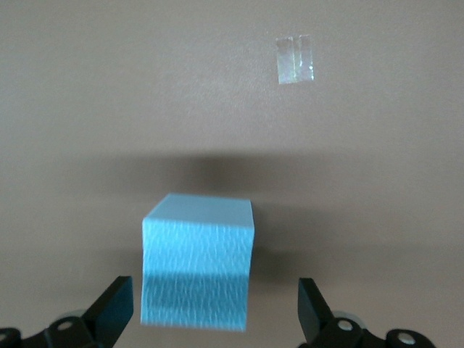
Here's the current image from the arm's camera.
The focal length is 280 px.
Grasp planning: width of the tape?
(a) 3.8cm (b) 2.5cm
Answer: b
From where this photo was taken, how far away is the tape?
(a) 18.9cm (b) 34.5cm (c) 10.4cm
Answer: a
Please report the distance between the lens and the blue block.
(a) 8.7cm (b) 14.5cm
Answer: b
